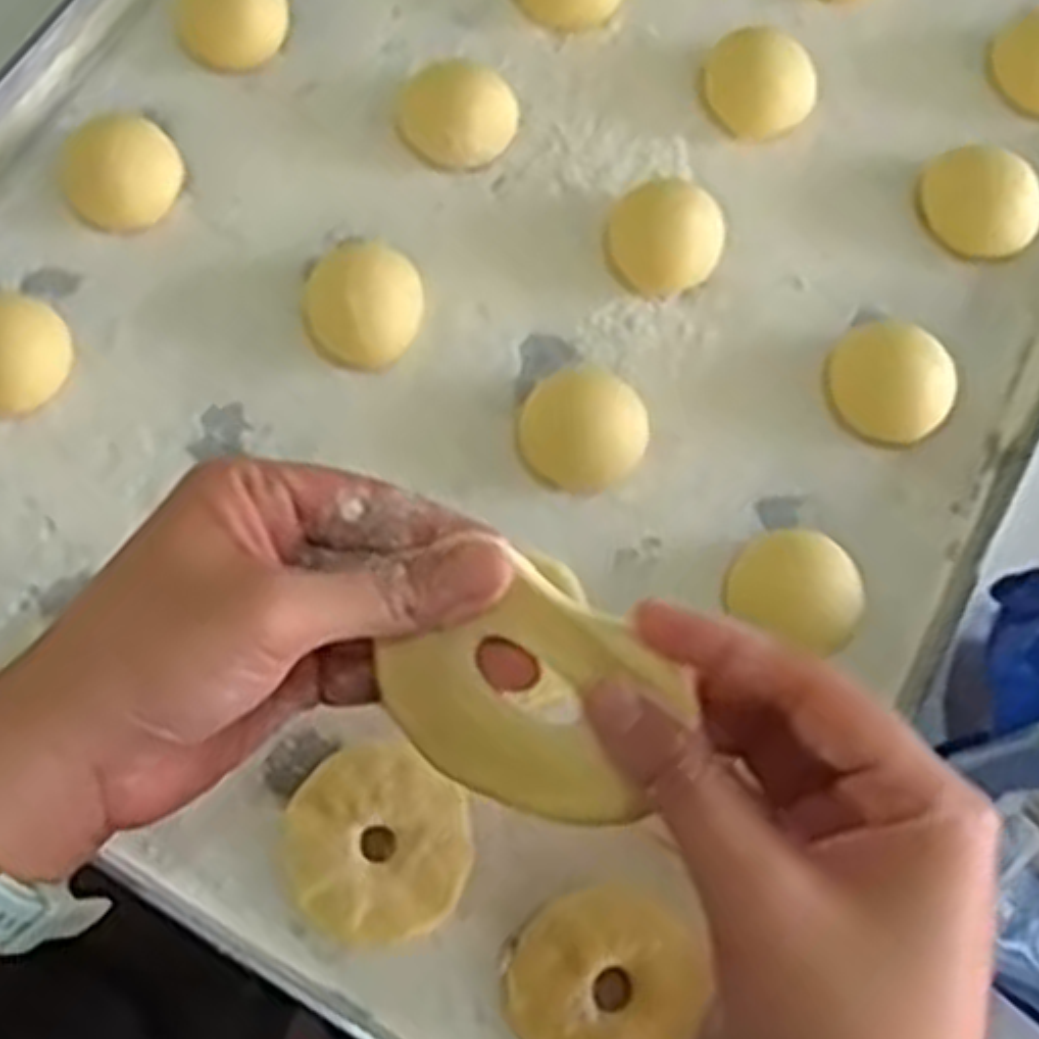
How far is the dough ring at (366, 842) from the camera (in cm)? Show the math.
Endpoints: (378, 737), (378, 949)
Real span: about 6.9 cm
Span in pixels = 949 - 737 = 212 px
Focal length: about 1450 px
Depth = focal length * real span / span in pixels = 1450 * 6.9 / 212 = 47.2 cm
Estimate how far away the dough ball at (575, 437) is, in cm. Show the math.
Endpoints: (515, 429), (650, 429)
Real span: about 5.0 cm
Span in pixels = 650 - 515 = 135 px
Depth = focal length * real span / span in pixels = 1450 * 5.0 / 135 = 53.7 cm
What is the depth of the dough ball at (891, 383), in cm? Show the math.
Endpoints: (823, 383), (959, 383)
Real span: about 5.2 cm
Span in pixels = 959 - 823 = 136 px
Depth = focal length * real span / span in pixels = 1450 * 5.2 / 136 = 55.4 cm
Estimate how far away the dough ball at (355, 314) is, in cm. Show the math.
Endpoints: (363, 239), (363, 372)
Real span: about 5.0 cm
Span in pixels = 372 - 239 = 133 px
Depth = focal length * real span / span in pixels = 1450 * 5.0 / 133 = 54.5 cm
